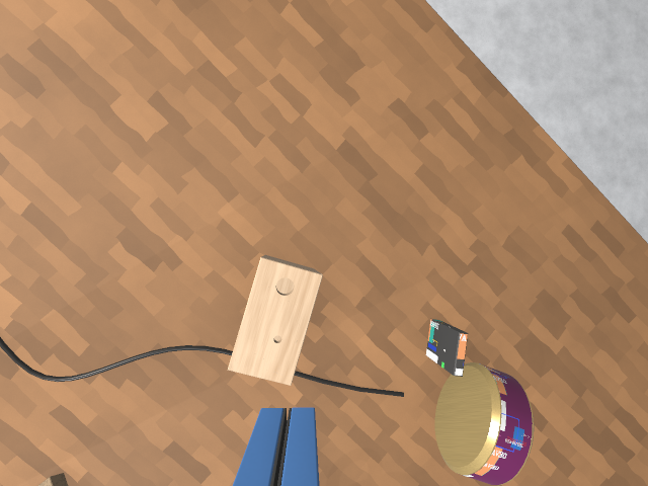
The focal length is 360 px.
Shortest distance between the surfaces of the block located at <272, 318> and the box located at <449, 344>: 12 cm
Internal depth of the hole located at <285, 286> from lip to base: 1 cm
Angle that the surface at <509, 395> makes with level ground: 49°
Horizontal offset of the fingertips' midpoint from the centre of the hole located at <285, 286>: 2 cm
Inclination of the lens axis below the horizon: 83°
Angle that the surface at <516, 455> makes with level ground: 5°
